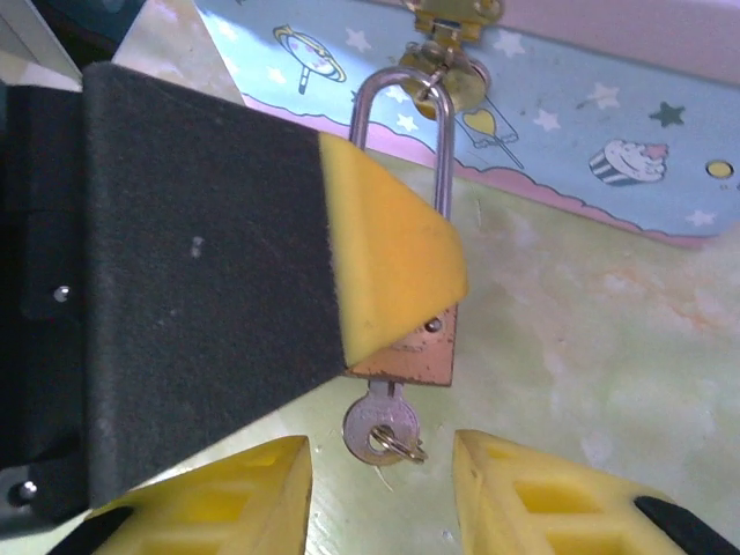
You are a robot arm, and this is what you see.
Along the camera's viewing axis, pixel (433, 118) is 13.0 centimeters out.
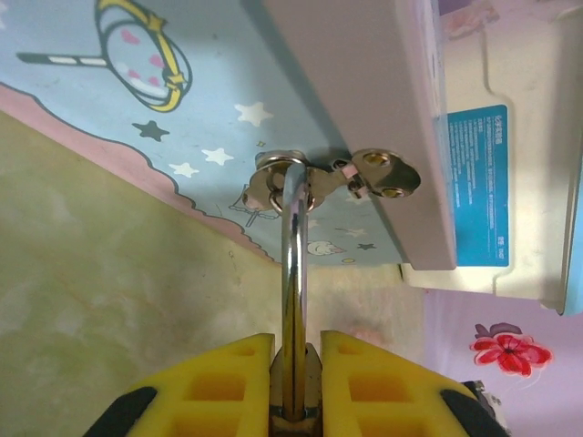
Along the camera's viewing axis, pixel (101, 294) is 8.4 centimeters out.
